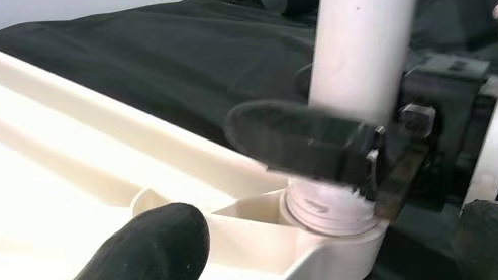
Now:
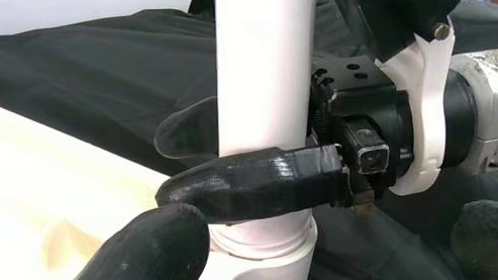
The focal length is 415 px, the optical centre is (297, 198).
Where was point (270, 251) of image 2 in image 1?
[344, 228]
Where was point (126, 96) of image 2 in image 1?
[188, 78]
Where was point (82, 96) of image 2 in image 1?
[146, 77]
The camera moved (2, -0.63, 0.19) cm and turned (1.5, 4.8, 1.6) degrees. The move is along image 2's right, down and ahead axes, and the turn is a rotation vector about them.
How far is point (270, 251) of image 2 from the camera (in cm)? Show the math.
Same point in image 1: (344, 228)
Lens distortion: small
Corrected for the turn = (344, 228) rotated by (-1.5, -4.8, -1.6) degrees = (310, 238)
Shift in x = 310 - 270 = 40 px
Pixels from centre = 310 - 297 = 13 px
Depth = (focal length * move right - pixels from centre * move ahead) / shift = (415 * 2 - 13 * 0.19) / 40 = (830 - 2.47) / 40 = 827.53 / 40 = 20.7 cm
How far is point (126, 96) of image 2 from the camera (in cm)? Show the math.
Same point in image 1: (188, 78)
Lens distortion: small
Corrected for the turn = (188, 78) rotated by (-1.5, -4.8, -1.6) degrees = (148, 90)
Shift in x = 148 - 126 = 22 px
Pixels from centre = 148 - 297 = -149 px
Depth = (focal length * move right - pixels from centre * move ahead) / shift = (415 * 2 - (-149) * 0.19) / 22 = (830 - (-28.31)) / 22 = 858.31 / 22 = 39.0 cm
